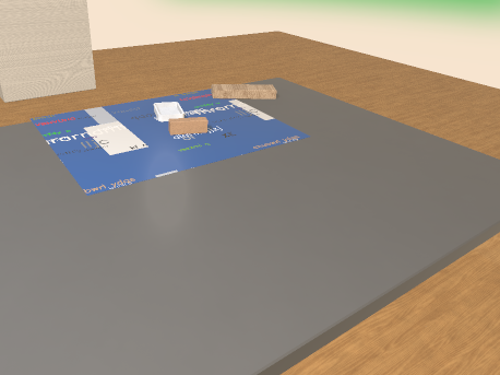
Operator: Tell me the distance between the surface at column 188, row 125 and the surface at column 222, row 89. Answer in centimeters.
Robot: 24.9 centimeters
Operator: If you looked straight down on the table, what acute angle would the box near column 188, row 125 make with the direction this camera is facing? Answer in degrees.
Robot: 69°
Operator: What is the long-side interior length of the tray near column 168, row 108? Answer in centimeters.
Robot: 7.4 centimeters
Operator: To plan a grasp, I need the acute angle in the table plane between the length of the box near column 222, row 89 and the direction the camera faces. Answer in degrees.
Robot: 78°
